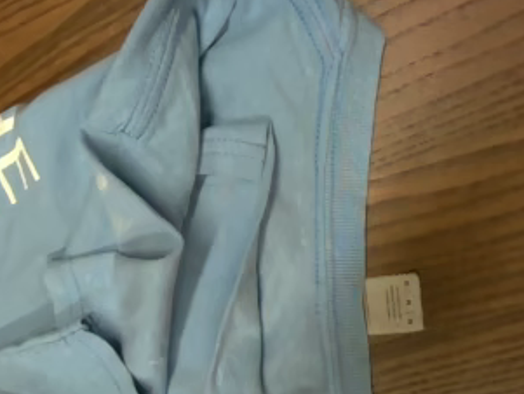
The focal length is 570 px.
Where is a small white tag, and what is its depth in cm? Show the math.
Position in the image: (394, 297)
Edge pixels: (391, 277), (395, 332)
Apparent size = √((395 - 391)² + (332 - 277)²) = 55 px
Physical size ≈ 2.5 cm
Depth = focal length × physical size / apparent size = 570 × 2.5 / 55 = 25.9 cm
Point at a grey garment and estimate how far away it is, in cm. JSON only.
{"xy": [61, 300], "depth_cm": 28.3}
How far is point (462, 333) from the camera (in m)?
0.25
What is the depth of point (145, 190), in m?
0.25
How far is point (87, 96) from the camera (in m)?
0.26
